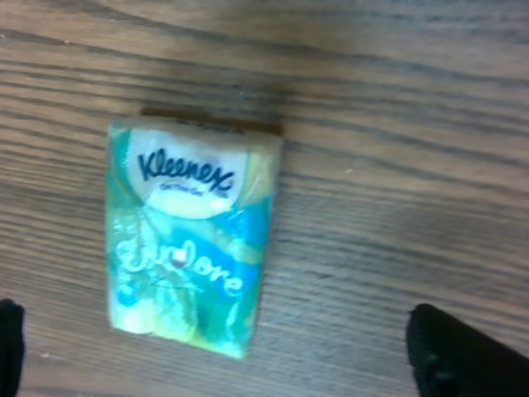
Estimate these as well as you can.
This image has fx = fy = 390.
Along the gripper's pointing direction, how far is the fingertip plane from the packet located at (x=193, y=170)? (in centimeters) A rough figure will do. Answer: The packet located at (x=193, y=170): 3 cm.
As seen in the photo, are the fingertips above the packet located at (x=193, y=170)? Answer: No.
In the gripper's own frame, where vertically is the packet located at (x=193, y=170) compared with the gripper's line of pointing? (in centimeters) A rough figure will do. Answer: Offset is 3 cm up.
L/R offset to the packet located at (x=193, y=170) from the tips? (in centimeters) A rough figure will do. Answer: Looks like 1 cm left.
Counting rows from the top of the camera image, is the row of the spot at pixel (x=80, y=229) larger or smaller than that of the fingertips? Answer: The row number is smaller for the spot at pixel (x=80, y=229).
